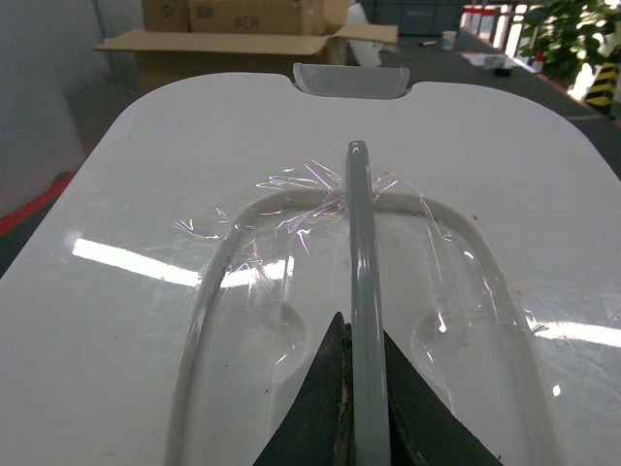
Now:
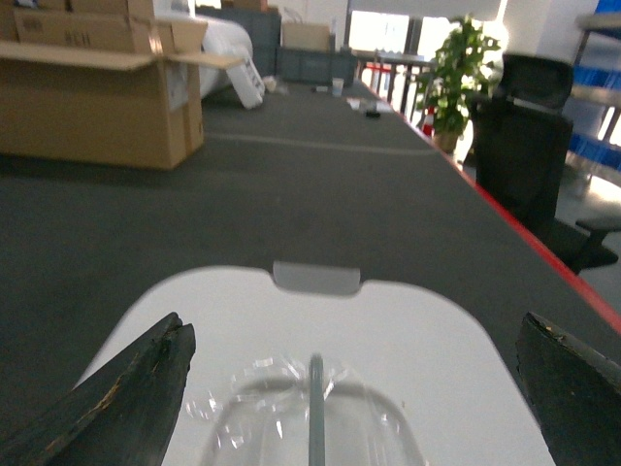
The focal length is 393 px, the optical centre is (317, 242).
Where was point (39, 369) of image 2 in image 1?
hidden
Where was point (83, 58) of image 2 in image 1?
[264, 45]
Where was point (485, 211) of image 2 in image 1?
out of view
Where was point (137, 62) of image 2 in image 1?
[316, 45]
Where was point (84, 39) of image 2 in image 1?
[253, 22]
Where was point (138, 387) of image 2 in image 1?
on the gripper
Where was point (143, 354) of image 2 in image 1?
on the gripper
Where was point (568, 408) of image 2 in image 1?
on the gripper
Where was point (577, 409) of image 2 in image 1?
on the gripper
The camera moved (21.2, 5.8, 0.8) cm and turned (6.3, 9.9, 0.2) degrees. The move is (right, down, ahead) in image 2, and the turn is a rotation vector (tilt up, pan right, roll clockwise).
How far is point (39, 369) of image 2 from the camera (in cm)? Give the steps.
Match in image 1: hidden, so can't triangulate
Estimated depth ≈ 39.6 cm
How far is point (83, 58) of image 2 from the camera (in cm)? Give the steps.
Match in image 1: (264, 45)
Lens distortion: small
Corrected for the turn = (264, 45) rotated by (-6.3, -9.9, -0.2) degrees = (196, 90)
Disparity in x = 196 - 83 = 113 px
Pixels from centre = 196 - 317 = -121 px
Depth = (focal length × move right - pixels from centre × move ahead) / disparity = (393 × 21.2 - (-121) × 0.8) / 113 = (8331.6 - (-96.8)) / 113 = 8428.4 / 113 = 74.6 cm
